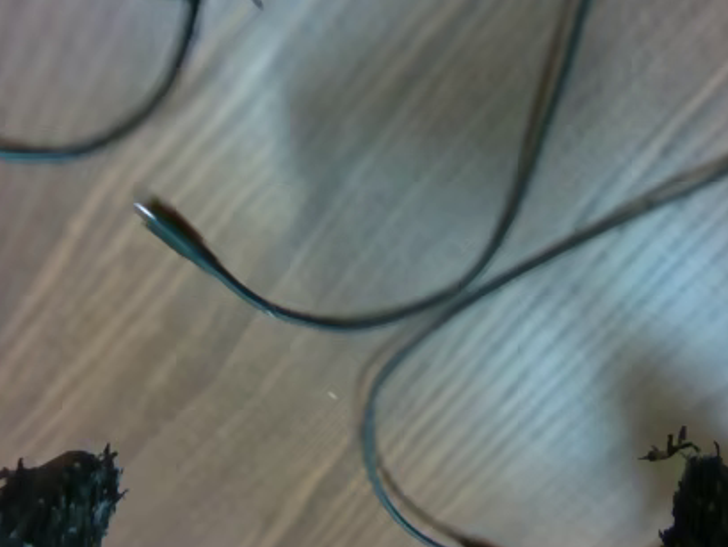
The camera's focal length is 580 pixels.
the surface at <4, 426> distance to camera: 31 cm
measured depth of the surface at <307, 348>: 28 cm
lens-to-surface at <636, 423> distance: 29 cm
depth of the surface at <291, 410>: 29 cm
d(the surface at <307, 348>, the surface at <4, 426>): 17 cm
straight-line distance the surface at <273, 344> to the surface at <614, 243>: 16 cm
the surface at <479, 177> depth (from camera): 24 cm
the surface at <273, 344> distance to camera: 28 cm
